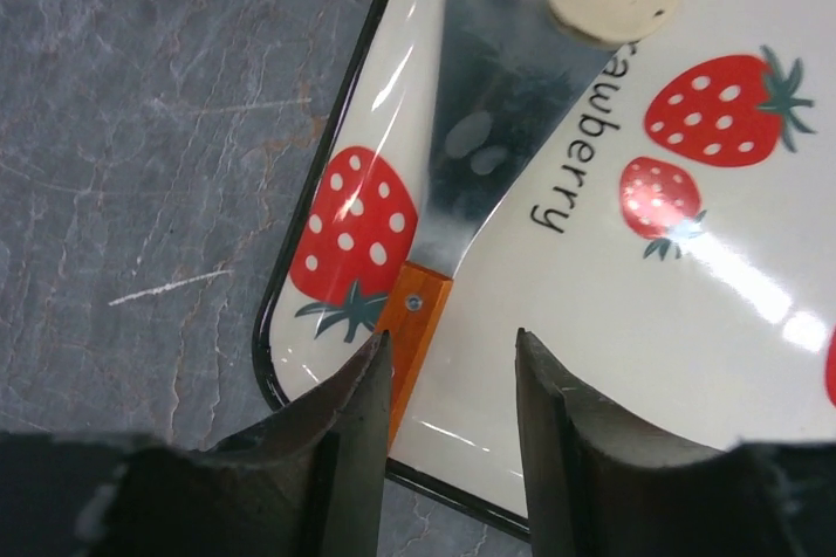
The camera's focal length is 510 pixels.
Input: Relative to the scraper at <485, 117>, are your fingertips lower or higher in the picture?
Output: The fingertips are lower in the picture.
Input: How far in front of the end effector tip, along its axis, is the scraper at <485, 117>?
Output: Looks like 114 mm.
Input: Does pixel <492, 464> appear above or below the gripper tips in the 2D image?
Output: Pixel <492, 464> appears below the gripper tips in the 2D image.
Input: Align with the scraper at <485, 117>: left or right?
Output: Going by the photo, right.
